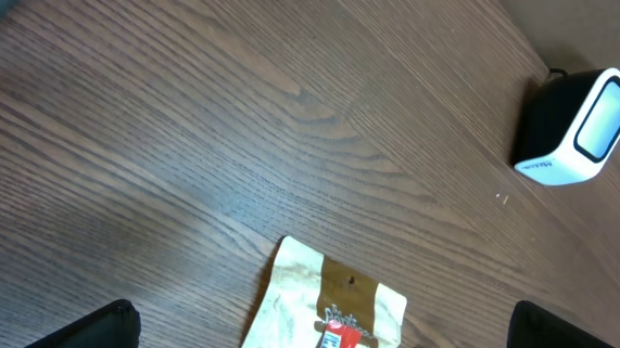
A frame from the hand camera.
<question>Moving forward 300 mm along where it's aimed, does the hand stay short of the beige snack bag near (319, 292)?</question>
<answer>no</answer>
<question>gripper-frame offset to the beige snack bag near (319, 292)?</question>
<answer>1 mm to the right, then 124 mm down, then 151 mm forward</answer>
